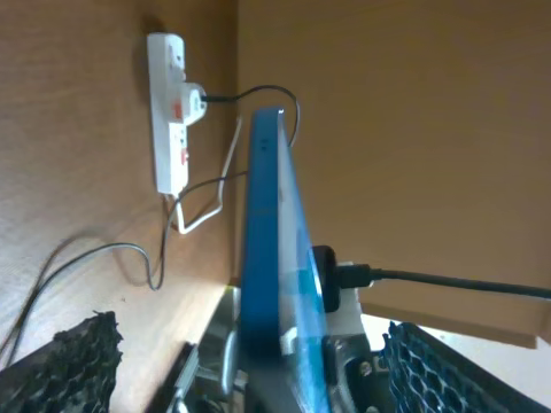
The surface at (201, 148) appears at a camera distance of 66.3 centimeters.
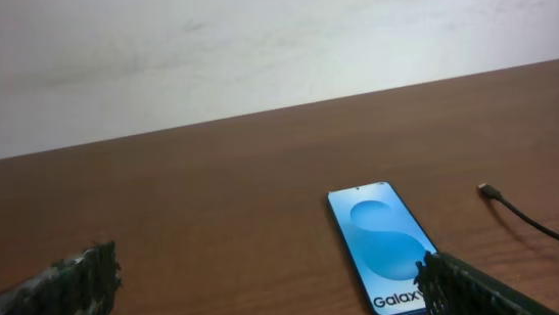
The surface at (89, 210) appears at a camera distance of 43.0 centimeters.
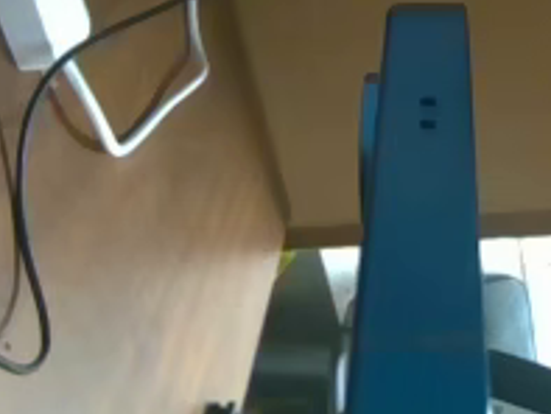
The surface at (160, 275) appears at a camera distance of 69.8 centimeters.
